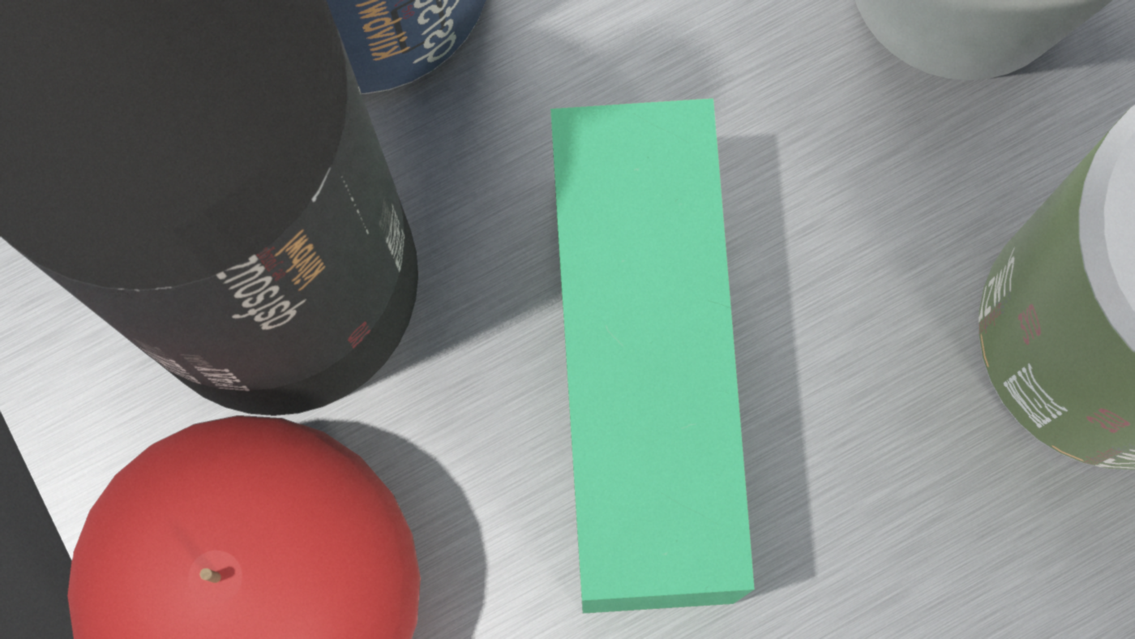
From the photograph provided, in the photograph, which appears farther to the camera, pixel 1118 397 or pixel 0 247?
pixel 0 247

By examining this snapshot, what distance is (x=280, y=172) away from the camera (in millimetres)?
318

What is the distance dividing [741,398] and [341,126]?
0.581ft

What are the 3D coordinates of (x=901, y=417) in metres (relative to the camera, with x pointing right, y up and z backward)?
(0.088, -0.026, -0.484)

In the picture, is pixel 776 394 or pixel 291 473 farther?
pixel 776 394

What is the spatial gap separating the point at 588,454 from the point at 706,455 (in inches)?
1.07

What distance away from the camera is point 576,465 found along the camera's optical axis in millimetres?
422

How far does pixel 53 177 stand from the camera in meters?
0.291

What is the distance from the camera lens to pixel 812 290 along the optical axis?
0.492 m

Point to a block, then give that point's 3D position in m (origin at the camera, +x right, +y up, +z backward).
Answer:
[650,358], at (0.019, -0.009, -0.427)

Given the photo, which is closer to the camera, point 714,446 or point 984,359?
point 714,446

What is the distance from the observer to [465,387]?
48.7 cm

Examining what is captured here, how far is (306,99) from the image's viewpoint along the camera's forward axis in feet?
1.019

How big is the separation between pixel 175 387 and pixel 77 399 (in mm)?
26

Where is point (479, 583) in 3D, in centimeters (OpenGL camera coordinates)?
(-2.3, -6.9, -47.6)

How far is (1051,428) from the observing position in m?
0.462

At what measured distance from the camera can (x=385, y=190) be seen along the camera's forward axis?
1.351 feet

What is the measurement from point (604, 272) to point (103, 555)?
0.431 ft
